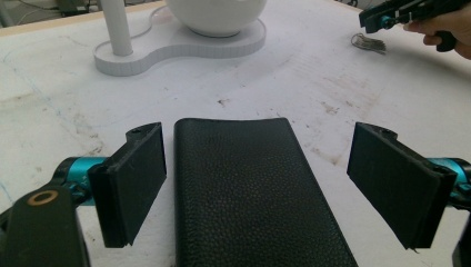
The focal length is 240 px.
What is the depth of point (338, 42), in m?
0.404
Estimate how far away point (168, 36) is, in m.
0.307
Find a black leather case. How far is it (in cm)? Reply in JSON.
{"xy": [256, 219], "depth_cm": 13.9}
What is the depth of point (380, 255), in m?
0.152
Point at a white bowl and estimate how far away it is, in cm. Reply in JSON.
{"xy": [217, 18], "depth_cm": 28.5}
